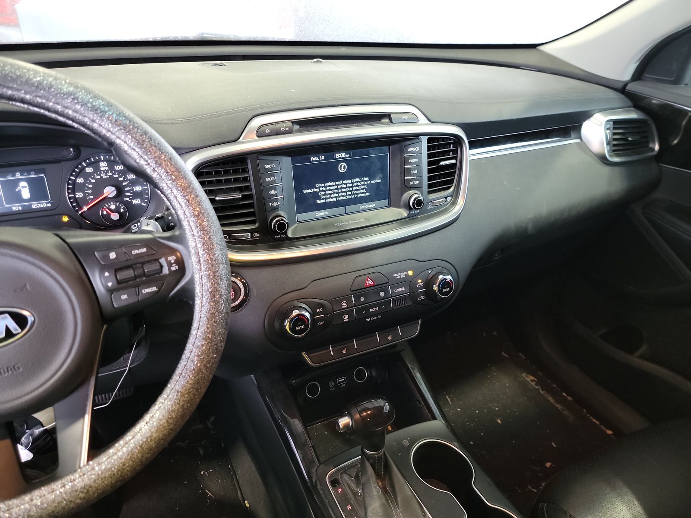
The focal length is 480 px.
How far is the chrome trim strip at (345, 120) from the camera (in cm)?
65.8
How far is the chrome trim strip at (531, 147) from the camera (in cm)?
86.1
